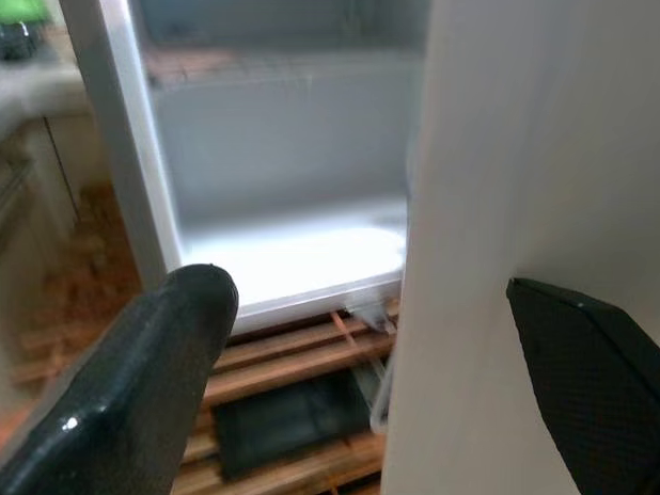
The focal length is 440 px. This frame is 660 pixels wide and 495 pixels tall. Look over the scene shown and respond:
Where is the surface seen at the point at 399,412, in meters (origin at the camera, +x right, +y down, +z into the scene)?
(0.020, 0.048, 0.126)

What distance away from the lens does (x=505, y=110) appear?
0.085 metres

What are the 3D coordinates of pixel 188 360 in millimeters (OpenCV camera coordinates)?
(-24, 19, 75)

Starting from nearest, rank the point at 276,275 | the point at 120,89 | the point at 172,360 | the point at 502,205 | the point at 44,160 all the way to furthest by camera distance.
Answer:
the point at 172,360 → the point at 502,205 → the point at 120,89 → the point at 276,275 → the point at 44,160

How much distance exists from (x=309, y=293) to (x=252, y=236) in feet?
0.427

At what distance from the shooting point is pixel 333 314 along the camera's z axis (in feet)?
1.378

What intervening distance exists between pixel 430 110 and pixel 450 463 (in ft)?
0.355

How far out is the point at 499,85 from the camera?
82mm

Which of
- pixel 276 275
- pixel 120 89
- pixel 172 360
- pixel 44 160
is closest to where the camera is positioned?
pixel 172 360

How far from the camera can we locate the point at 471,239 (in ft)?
0.320

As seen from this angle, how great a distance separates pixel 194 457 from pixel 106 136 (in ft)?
1.200

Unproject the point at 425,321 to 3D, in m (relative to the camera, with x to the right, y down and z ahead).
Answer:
(0.024, 0.018, 0.108)

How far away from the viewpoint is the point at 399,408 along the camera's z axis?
125 millimetres

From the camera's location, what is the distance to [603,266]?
9.9cm

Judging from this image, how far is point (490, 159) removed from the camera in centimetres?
8.9

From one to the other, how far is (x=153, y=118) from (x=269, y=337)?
8.73 inches

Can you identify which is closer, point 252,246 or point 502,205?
point 502,205

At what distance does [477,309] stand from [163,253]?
28.2cm

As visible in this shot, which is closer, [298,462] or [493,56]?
[493,56]

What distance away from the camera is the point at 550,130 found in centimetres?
8.7

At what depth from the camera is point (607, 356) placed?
7.0cm

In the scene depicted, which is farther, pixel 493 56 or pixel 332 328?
pixel 332 328

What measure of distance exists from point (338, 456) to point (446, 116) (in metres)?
0.487
